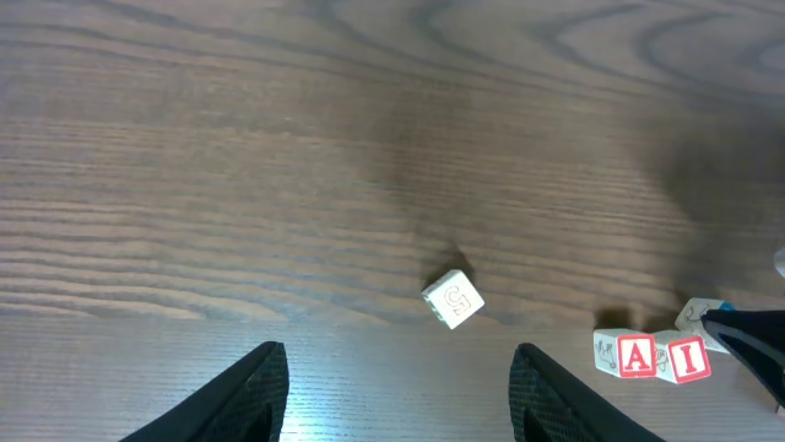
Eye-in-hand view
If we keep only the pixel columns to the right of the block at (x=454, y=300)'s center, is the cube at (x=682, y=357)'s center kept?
yes

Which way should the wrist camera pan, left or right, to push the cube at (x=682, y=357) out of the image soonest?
left

